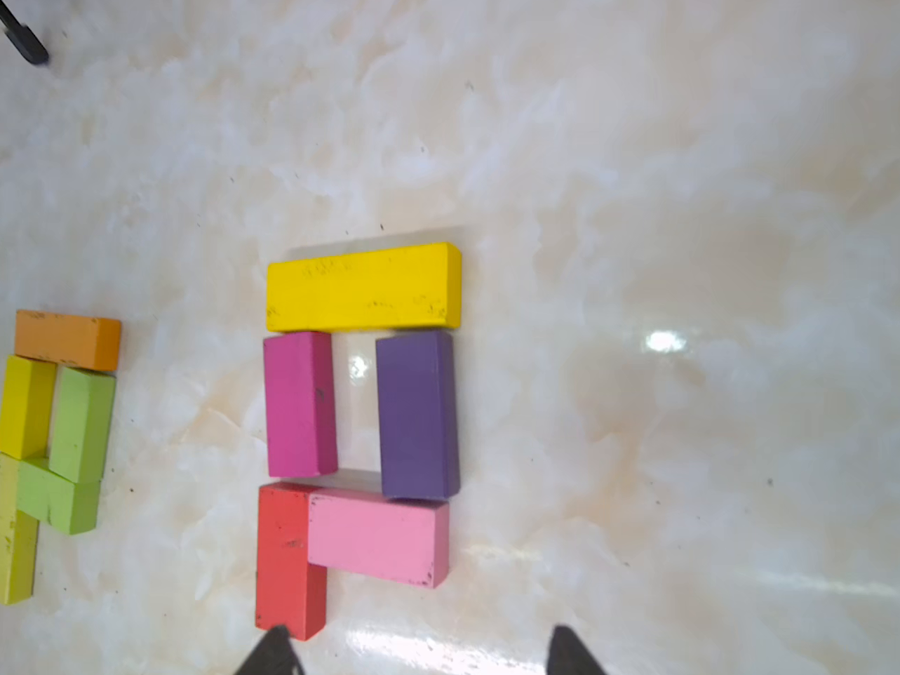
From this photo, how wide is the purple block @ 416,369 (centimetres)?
3.1 centimeters
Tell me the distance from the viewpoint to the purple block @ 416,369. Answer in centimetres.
18.6 centimeters
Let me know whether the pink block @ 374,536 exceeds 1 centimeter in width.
yes
